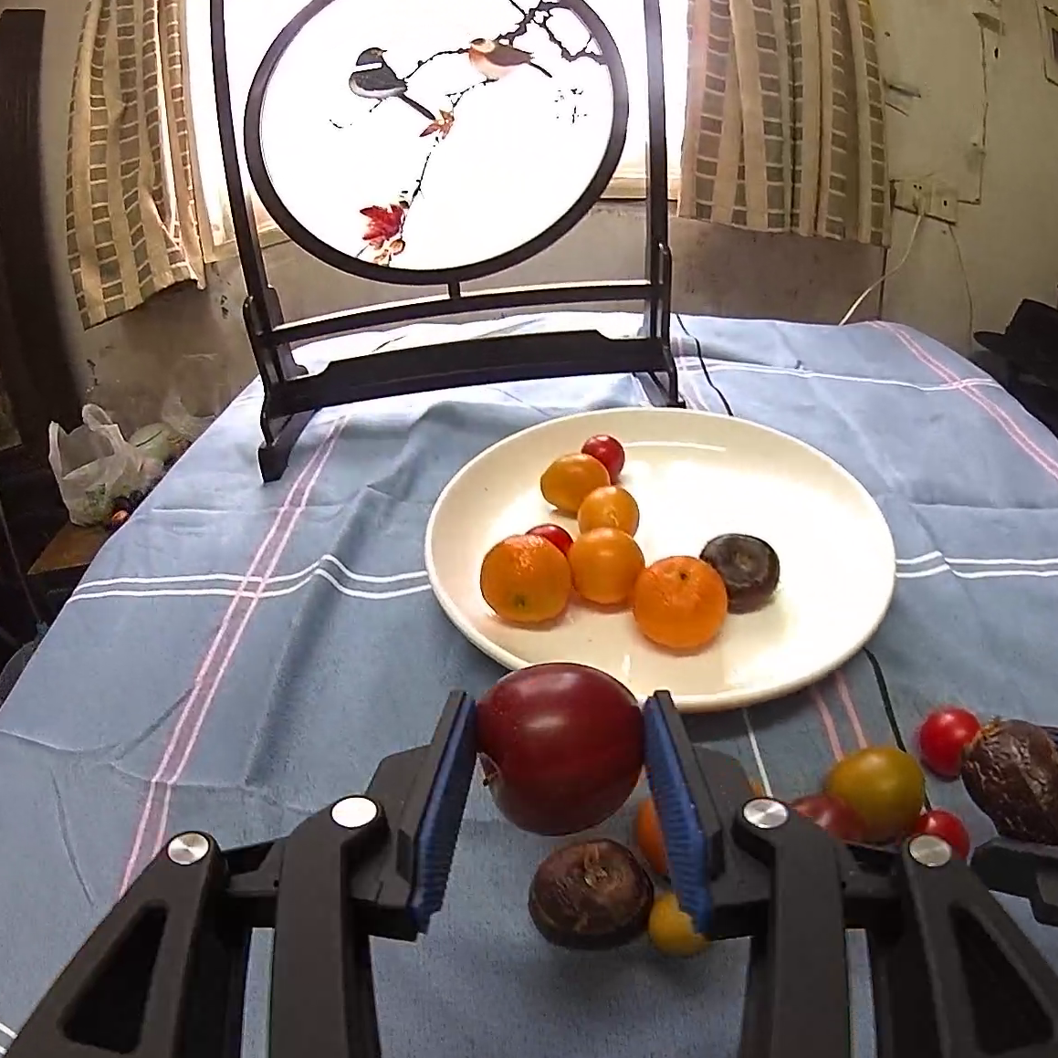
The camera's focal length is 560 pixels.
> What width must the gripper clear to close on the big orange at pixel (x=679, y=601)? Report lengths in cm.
~4.3 cm
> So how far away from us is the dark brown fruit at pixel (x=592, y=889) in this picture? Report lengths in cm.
~16.4 cm
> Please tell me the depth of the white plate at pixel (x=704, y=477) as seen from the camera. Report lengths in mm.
~366 mm
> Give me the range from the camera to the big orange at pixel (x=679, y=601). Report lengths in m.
~0.242 m
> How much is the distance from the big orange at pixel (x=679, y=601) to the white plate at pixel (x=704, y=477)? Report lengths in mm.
~152 mm
